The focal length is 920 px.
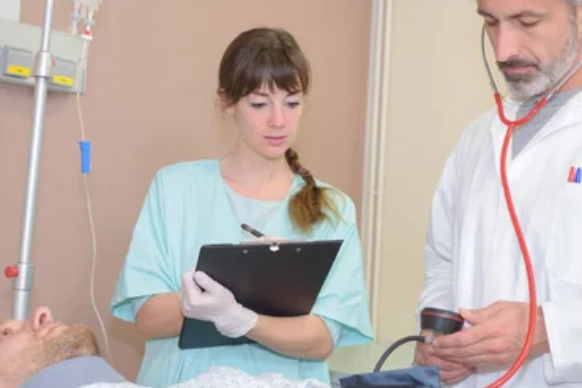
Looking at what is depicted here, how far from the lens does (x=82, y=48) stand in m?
2.24

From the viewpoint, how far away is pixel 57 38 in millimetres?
2228

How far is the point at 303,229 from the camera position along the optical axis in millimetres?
1968

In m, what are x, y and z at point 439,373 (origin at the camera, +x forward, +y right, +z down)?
(1.52, 0.25, 0.30)

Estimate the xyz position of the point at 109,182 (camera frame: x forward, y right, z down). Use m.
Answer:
(2.47, -0.48, -0.03)

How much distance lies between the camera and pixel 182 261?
77.4 inches

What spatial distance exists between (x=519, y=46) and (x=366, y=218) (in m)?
1.93

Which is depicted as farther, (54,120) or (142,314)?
(54,120)

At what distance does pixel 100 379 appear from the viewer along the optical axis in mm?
1489

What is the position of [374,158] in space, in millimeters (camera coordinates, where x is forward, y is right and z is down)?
(3383, 308, -130)

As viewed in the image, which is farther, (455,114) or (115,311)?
(455,114)

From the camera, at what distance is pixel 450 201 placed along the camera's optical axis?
73.1 inches

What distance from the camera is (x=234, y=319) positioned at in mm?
1689

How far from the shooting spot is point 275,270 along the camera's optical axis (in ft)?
5.46

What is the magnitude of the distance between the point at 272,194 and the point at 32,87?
0.68m

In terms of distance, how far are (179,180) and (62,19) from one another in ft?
2.05

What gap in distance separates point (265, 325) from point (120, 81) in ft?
3.23

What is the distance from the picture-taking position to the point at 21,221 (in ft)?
6.77

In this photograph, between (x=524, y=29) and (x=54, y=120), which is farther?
(x=54, y=120)

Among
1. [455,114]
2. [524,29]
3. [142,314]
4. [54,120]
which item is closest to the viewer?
[524,29]

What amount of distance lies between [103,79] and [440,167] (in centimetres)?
133

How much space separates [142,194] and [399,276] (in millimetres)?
1162

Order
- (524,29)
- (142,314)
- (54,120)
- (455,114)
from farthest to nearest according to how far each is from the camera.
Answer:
(455,114) > (54,120) > (142,314) > (524,29)
